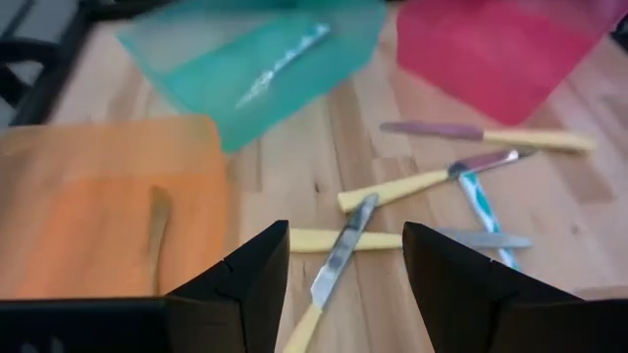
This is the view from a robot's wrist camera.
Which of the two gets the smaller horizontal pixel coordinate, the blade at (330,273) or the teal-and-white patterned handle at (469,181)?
the blade
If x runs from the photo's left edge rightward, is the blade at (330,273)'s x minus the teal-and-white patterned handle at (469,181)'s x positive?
no
